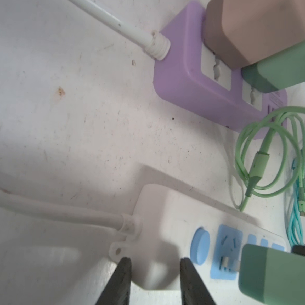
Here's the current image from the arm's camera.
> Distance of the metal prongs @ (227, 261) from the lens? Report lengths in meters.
Approximately 0.110 m.
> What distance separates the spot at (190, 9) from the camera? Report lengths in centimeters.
That's 11.2 cm.
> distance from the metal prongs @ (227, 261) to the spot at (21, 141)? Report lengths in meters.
My estimate is 0.134 m.
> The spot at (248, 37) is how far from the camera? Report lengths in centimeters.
Maybe 10.6 cm.
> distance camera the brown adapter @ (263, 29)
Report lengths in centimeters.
10.0 cm or so.
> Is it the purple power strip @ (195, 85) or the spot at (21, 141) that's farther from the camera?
The farther one is the purple power strip @ (195, 85).
